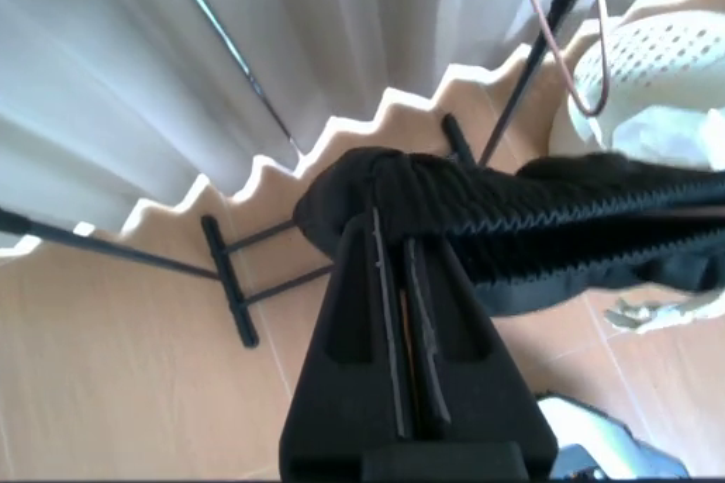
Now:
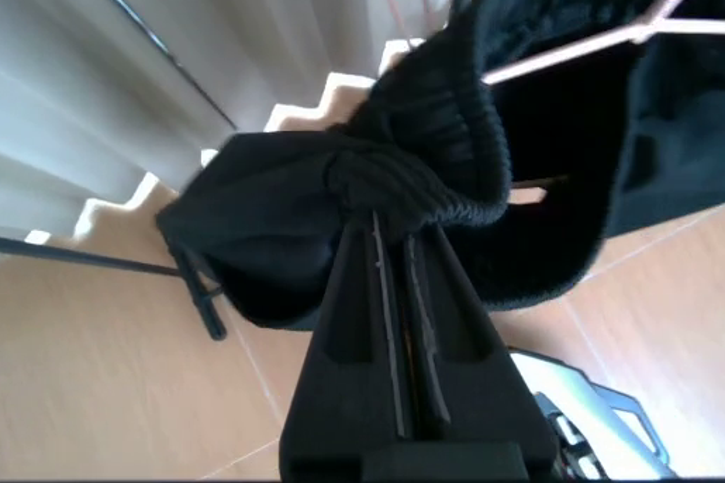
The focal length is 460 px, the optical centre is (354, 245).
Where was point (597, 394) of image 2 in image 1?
[640, 453]
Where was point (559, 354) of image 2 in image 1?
[602, 405]
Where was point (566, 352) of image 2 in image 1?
[609, 405]
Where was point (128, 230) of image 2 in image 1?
[174, 231]
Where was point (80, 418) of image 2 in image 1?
[107, 409]
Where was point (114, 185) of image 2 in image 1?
[167, 186]
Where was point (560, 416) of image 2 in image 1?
[597, 469]
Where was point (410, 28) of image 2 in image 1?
[475, 56]
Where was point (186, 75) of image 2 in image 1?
[254, 85]
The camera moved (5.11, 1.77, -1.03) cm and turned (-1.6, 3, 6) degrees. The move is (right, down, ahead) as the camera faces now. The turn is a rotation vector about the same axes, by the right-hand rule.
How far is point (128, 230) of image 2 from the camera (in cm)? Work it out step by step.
Same point in image 1: (174, 231)
Lens distortion: small
Corrected for the turn = (174, 231) rotated by (1.6, -3, -6) degrees = (144, 238)
Shift in x = 144 - 128 = 16 px
Pixels from centre = 144 - 354 = -210 px
Depth = (focal length × move right - pixels from centre × move ahead) / shift = (460 × 5.11 - (-210) × (-1.03)) / 16 = (2350.6 - 216.3) / 16 = 2134.3 / 16 = 133.4 cm
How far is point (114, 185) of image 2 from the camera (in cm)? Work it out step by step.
Same point in image 1: (167, 186)
Lens distortion: small
Corrected for the turn = (167, 186) rotated by (1.6, -3, -6) degrees = (132, 193)
Shift in x = 132 - 114 = 18 px
Pixels from centre = 132 - 354 = -222 px
Depth = (focal length × move right - pixels from centre × move ahead) / shift = (460 × 5.11 - (-222) × (-1.03)) / 18 = (2350.6 - 228.66) / 18 = 2121.94 / 18 = 117.9 cm
